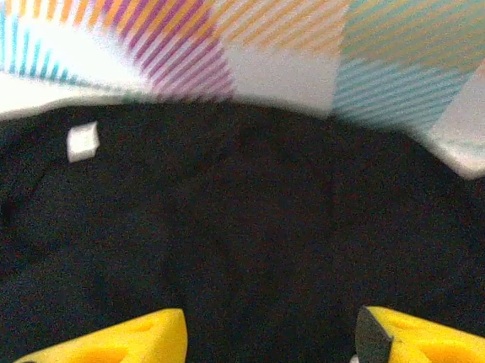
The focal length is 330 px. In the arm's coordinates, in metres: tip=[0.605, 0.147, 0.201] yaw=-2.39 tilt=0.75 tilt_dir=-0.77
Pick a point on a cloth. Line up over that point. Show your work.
Cloth: pixel (254, 234)
Going straight down, the gripper lands at: (282, 308)
Gap right in the picture ≈ -0.023 m
Gap up in the picture ≈ 0.059 m
Picture right, in the arm's axes = (cos(yaw), sin(yaw)) = (cos(-2.39), sin(-2.39)) = (-0.731, -0.683)
Picture up, in the arm's axes = (-sin(yaw), cos(yaw)) = (0.683, -0.731)
Move = gap right × picture right + gap up × picture up = -0.023 × (-0.731, -0.683) + 0.059 × (0.683, -0.731) = (0.057, -0.027) m
Goal = tip + move = (0.605, 0.147) + (0.057, -0.027) = (0.662, 0.120) m
Length of the move = √(0.057² + (-0.027)²) = 0.063 m
Lined up to begin with (within 0.02 m)? 0.063 ≥ 0.02, so no
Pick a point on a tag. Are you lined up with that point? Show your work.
Tag: pixel (81, 141)
Going straight down, the gripper lands at: (282, 308)
Gap right in the picture ≈ -0.192 m
Gap up in the picture ≈ 0.158 m
Picture right, in the arm's axes = (cos(yaw), sin(yaw)) = (cos(-2.39), sin(-2.39)) = (-0.731, -0.683)
Picture up, in the arm's axes = (-sin(yaw), cos(yaw)) = (0.683, -0.731)
Move = gap right × picture right + gap up × picture up = -0.192 × (-0.731, -0.683) + 0.158 × (0.683, -0.731) = (0.248, 0.016) m
Goal = tip + move = (0.605, 0.147) + (0.248, 0.016) = (0.853, 0.163) m
Length of the move = √(0.248² + 0.016²) = 0.249 m
Lined up (within 0.02 m)? 0.249 ≥ 0.02, so no
